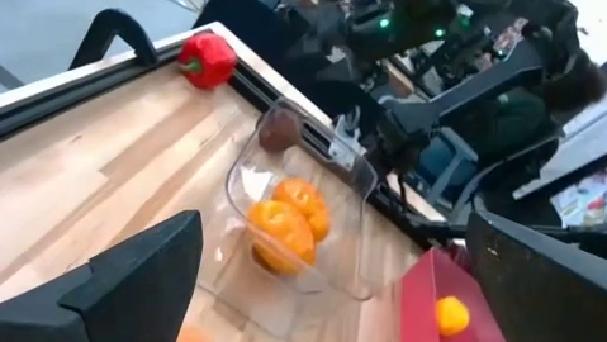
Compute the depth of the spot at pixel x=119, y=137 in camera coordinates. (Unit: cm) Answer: 44.8 cm
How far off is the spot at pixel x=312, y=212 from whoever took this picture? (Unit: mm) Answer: 494 mm
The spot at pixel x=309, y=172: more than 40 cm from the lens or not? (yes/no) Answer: Yes
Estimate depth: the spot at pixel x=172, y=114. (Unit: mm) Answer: 534 mm
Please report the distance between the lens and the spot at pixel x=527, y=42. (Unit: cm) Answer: 63.1 cm
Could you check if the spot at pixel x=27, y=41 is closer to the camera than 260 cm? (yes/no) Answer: Yes
